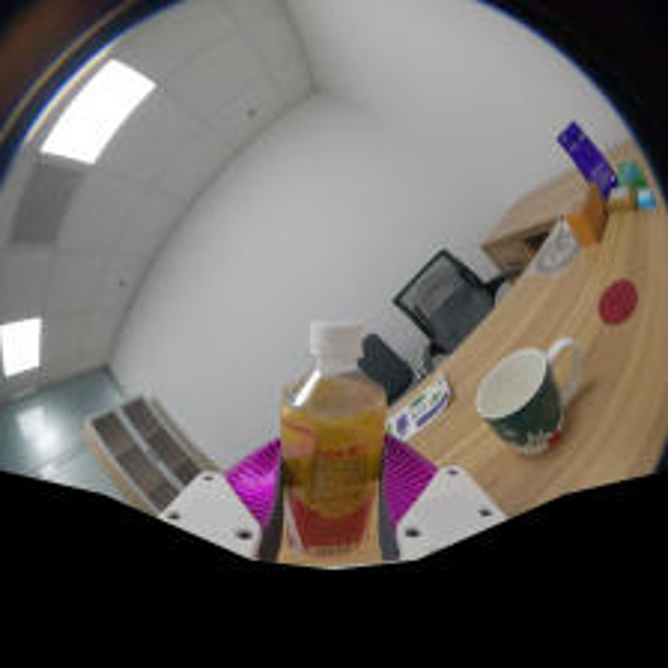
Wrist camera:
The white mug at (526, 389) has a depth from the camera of 214 mm.
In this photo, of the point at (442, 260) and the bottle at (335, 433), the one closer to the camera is the bottle at (335, 433).
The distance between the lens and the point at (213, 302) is 1753 mm.
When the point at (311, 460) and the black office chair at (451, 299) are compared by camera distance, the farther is the black office chair at (451, 299).
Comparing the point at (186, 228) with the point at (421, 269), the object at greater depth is the point at (186, 228).
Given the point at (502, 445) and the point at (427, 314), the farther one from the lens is the point at (427, 314).
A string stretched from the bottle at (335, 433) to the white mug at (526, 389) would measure 233 mm.
